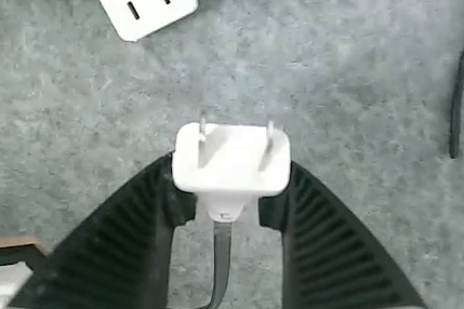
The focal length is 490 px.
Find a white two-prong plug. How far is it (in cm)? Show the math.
Position in the image: (233, 165)
Endpoints: (172, 170), (288, 173)
Size in the image = sqrt((288 - 172)^2 + (173 - 170)^2) = 116 px
Real size ≈ 2.6 cm
Distance = focal length * real size / size in the image = 490 * 2.6 / 116 = 11.0 cm
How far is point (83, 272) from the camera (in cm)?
8.5
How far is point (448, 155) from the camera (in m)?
0.224
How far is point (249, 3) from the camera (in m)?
0.195
